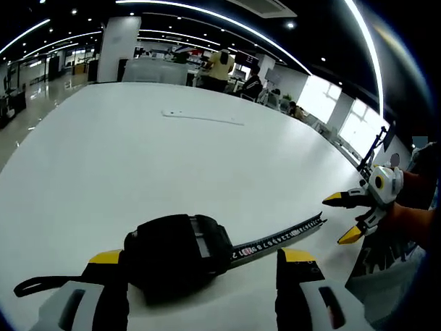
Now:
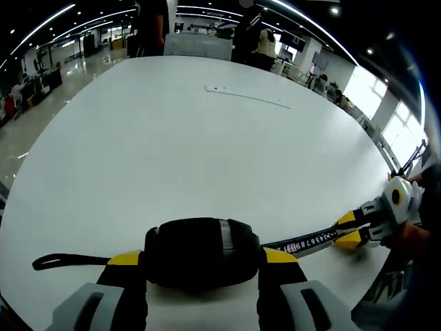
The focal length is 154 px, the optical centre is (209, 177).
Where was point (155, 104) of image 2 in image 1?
[116, 131]
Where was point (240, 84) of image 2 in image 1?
[195, 107]
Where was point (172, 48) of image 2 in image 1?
[131, 75]
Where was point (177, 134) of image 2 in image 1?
[139, 158]
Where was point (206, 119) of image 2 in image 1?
[165, 142]
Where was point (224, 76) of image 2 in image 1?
[179, 100]
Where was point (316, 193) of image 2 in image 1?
[278, 197]
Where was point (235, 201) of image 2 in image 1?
[202, 214]
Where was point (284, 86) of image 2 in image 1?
[237, 105]
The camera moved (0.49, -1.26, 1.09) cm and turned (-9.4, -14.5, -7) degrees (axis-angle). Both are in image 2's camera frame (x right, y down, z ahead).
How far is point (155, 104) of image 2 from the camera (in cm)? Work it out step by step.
In image 1: (116, 131)
Lens distortion: too large to triangulate
Depth ≈ 29.0 cm
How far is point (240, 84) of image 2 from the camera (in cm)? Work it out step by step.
In image 1: (195, 107)
Lens distortion: too large to triangulate
Depth ≈ 44.8 cm
